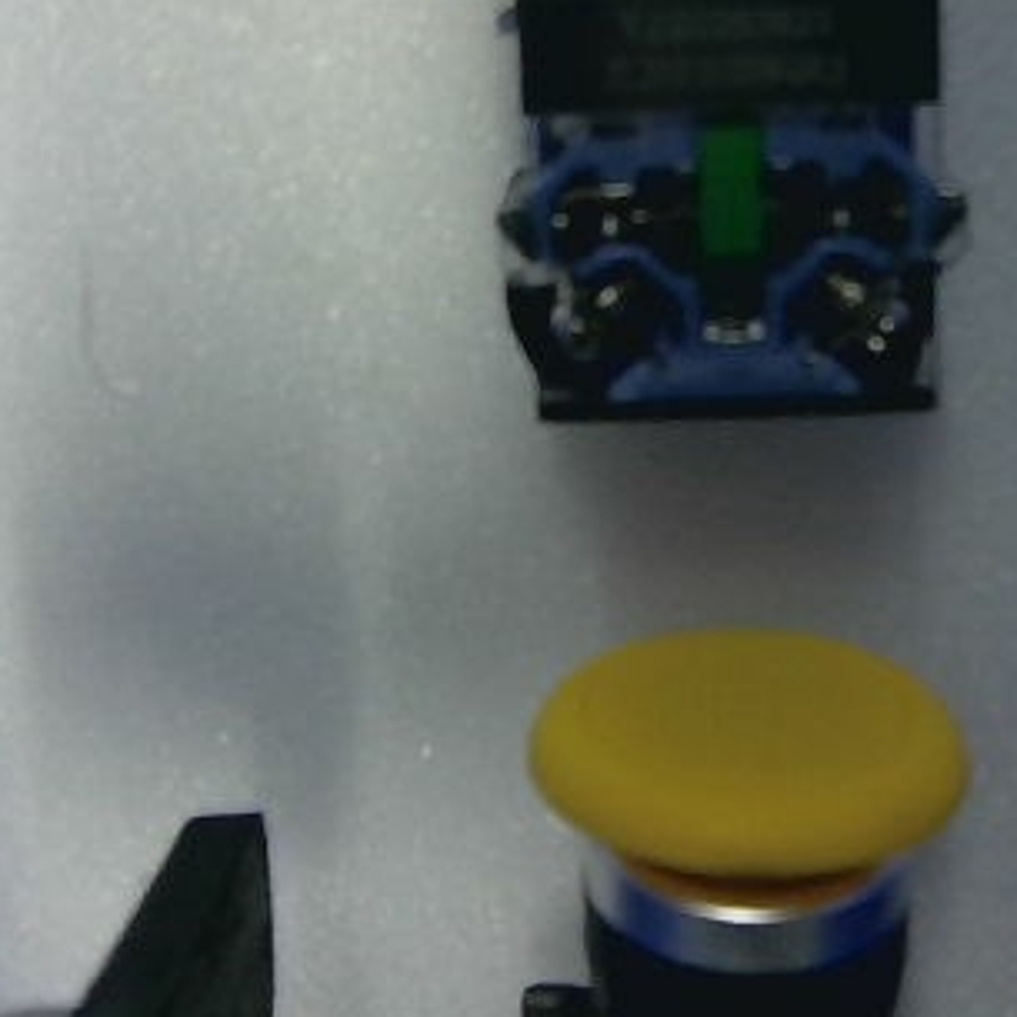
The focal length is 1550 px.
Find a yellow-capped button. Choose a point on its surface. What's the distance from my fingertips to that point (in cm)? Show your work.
Where the fingertips would meet: pixel (755, 844), depth ≈ 16.0 cm
Yellow-capped button: pixel (728, 751), depth ≈ 13.7 cm
Forward = object depth - fingertip depth = 13.7 - 16.0 = -2.3 cm
Right of the fingertips ≈ -0.4 cm
Down from the fingertips ≈ -1.7 cm
Straight-line distance = √(forward² + right² + down²) = √((-2.3)² + (-0.4)² + (-1.7)²) = 2.9 cm
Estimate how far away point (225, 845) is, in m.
0.136
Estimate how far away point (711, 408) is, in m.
0.123
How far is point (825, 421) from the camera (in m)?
0.153
